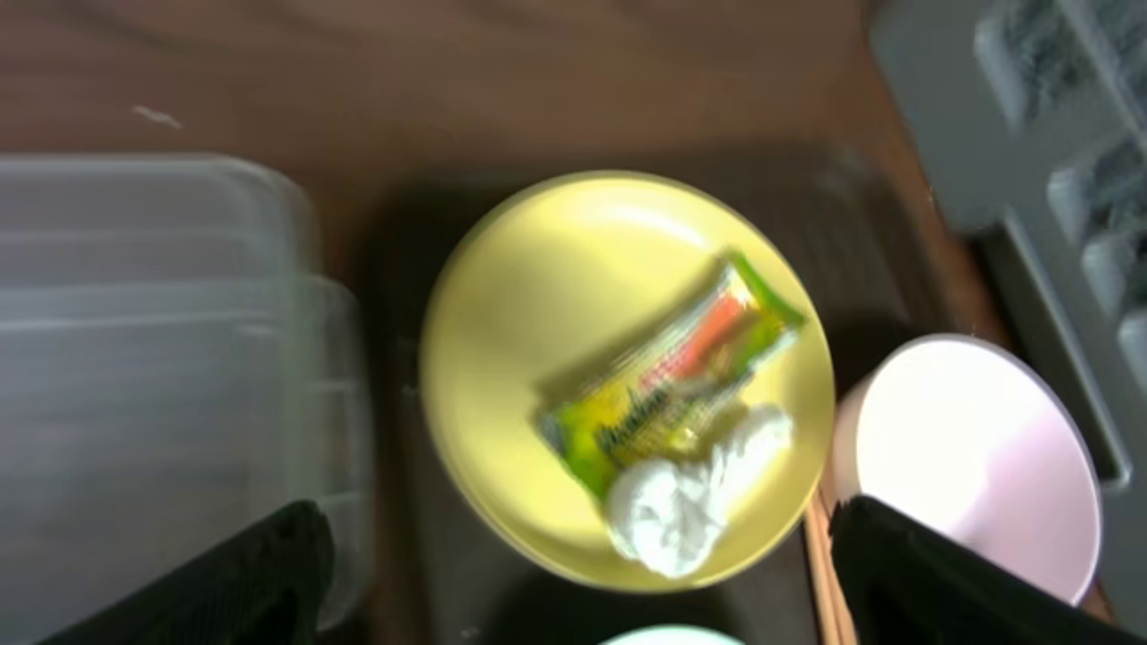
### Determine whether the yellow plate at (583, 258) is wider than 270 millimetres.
Nope

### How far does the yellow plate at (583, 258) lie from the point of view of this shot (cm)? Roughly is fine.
28 centimetres

